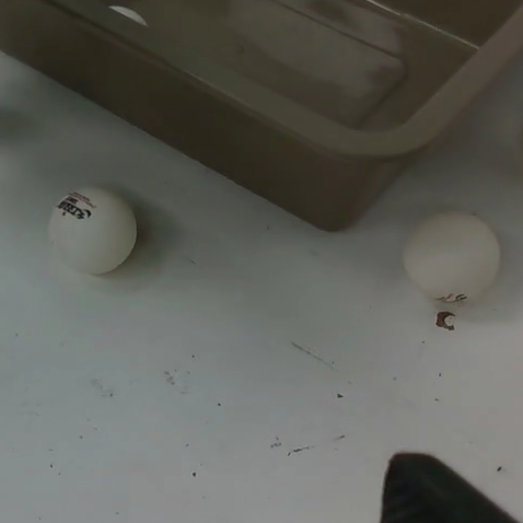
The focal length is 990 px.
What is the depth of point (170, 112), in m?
0.475
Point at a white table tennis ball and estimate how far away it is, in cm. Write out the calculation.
Position in the image: (94, 220)
Edge pixels: (62, 198), (124, 260)
Size in pixels = √((124 - 62)² + (260 - 198)²) = 88 px
Real size ≈ 3.9 cm
Depth = focal length × real size / size in pixels = 990 × 3.9 / 88 = 43.9 cm
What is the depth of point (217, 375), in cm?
42.8
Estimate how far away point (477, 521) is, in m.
0.096
